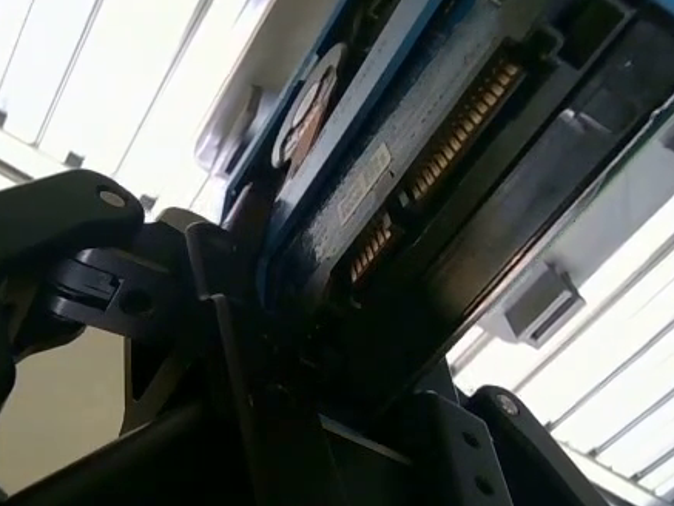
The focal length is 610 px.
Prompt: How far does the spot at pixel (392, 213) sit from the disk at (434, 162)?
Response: 0.4 in.

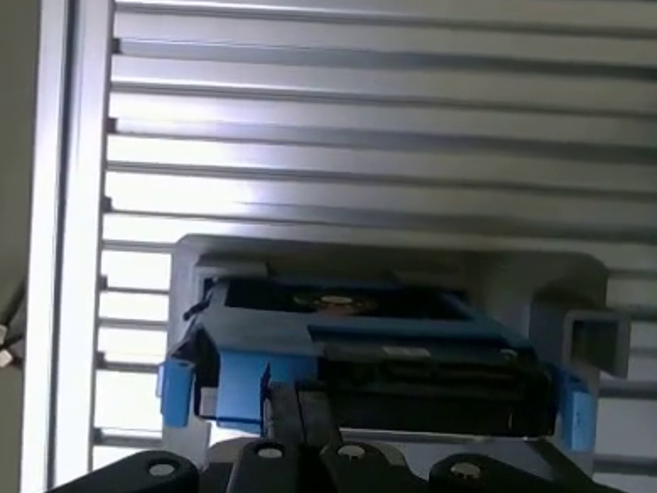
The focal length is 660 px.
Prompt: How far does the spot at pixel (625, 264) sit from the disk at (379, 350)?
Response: 8.2 in.

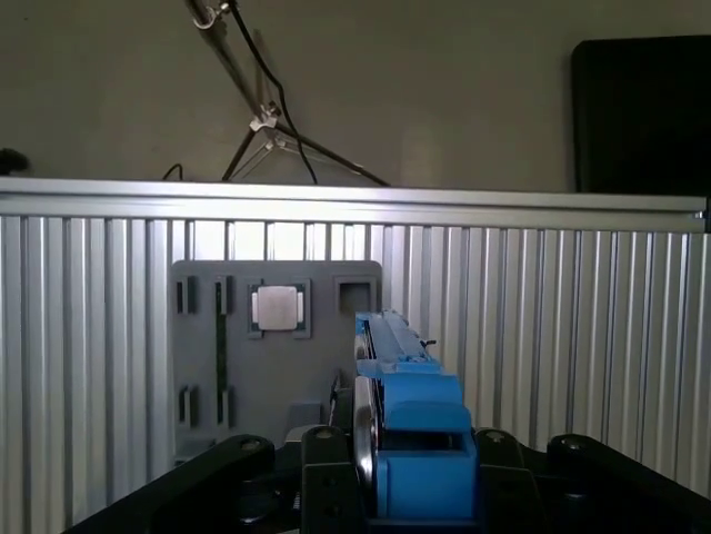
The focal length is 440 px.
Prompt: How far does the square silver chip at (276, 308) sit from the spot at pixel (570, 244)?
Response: 12.3 in.

